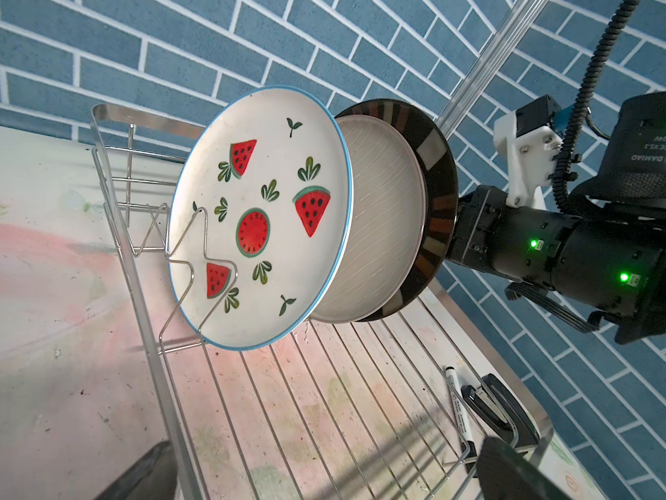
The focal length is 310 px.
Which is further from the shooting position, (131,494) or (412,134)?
(412,134)

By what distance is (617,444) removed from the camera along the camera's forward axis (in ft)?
1.604

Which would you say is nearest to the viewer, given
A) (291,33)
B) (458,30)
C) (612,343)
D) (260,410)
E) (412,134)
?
(260,410)

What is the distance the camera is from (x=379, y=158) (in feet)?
0.993

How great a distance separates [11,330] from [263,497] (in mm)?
221

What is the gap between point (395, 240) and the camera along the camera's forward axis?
11.59 inches

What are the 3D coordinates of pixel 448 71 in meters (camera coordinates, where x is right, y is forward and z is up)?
(0.225, 0.637, 0.324)

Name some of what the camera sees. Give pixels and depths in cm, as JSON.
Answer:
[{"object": "greyish plate", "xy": [378, 230], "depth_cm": 30.0}, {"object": "dark banded-rim plate", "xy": [438, 201], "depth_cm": 28.0}, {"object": "watermelon plate", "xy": [260, 221], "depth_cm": 26.7}]

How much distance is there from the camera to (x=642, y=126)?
0.574ft

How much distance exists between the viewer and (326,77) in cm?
52.1

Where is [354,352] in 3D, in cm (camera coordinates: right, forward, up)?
(2.6, 37.6, -12.0)

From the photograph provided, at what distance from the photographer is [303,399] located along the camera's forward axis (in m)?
0.298

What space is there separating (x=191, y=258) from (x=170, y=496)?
0.835 feet

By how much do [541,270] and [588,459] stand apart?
0.528 m

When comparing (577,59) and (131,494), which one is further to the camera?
(577,59)

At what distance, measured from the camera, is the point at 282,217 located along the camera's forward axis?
0.833ft

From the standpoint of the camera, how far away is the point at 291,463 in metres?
0.250

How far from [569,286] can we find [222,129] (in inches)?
11.98
